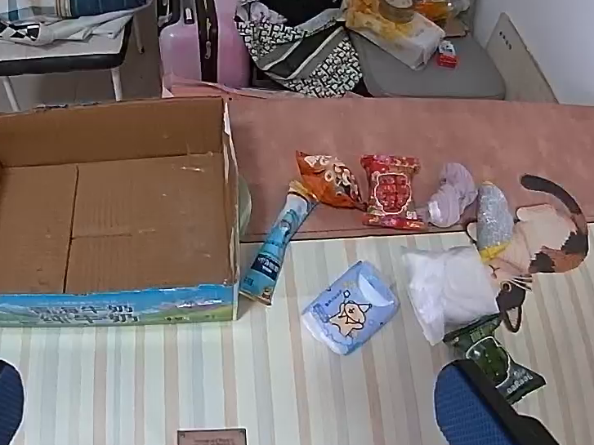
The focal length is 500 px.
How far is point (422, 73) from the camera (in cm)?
115.6
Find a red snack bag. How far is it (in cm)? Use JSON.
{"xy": [392, 192], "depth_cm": 60.9}
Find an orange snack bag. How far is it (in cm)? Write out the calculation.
Location: (327, 177)
Edge pixels: (299, 178), (358, 184)
Span in pixels = sqrt((358 - 299)**2 + (184 - 178)**2) = 59 px
Actual span ~ 7.6 cm
Distance = focal length * actual span / span in pixels = 500 * 7.6 / 59 = 64.4 cm
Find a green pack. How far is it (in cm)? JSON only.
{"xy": [494, 359], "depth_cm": 47.9}
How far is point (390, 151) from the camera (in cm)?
68.1
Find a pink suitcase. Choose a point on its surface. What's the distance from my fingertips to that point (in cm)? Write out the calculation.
Where the fingertips would meet: pixel (225, 345), depth ~ 13.1 cm
Pink suitcase: pixel (204, 33), depth ~ 116.8 cm
Forward = object depth - fingertip depth = 116.8 - 13.1 = 103.7 cm
Right of the fingertips ~ -5.3 cm
Down from the fingertips ~ -48.0 cm
Distance = sqrt(forward**2 + right**2 + down**2) = sqrt(103.7**2 + (-5.3)**2 + (-48.0)**2) = 114.4 cm
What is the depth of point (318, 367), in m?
0.529
